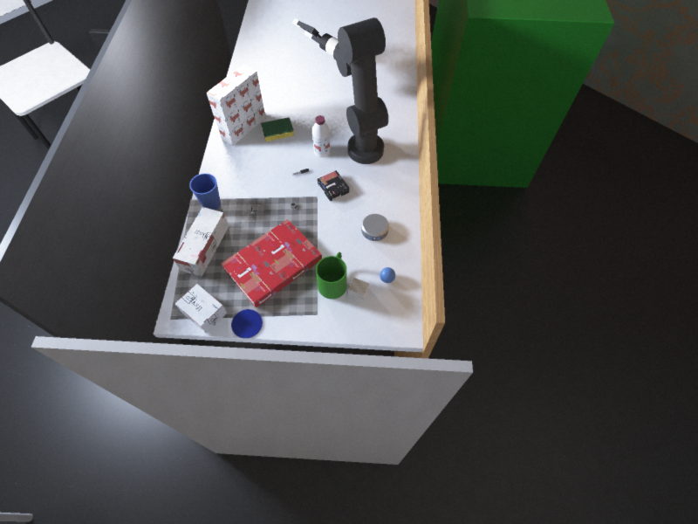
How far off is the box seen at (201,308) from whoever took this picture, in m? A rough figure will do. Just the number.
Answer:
1.2
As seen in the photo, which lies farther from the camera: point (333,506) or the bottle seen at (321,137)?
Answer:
point (333,506)
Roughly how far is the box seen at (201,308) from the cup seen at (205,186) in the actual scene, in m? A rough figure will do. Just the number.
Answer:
0.4
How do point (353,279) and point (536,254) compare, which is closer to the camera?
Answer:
point (353,279)
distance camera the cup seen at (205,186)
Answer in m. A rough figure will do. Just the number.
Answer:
1.5
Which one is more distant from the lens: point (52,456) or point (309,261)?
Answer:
point (52,456)
